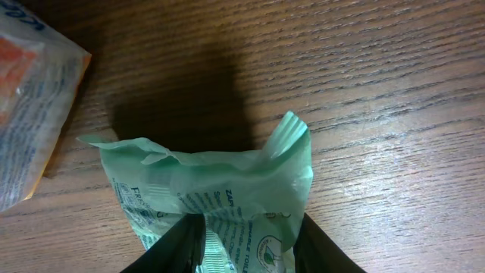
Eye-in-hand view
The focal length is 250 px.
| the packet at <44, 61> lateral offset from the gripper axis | Left: 5.6 centimetres |
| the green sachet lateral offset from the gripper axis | Right: 0.2 centimetres |
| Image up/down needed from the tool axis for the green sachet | Up |
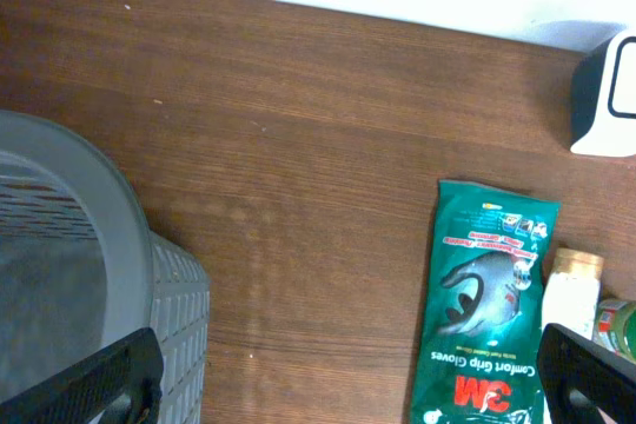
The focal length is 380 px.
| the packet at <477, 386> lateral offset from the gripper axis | Right: 13.3 centimetres |
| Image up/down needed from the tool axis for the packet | Down |
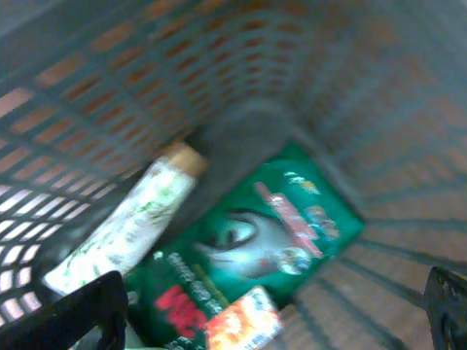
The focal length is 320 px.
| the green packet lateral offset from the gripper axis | Right: 0.3 centimetres |
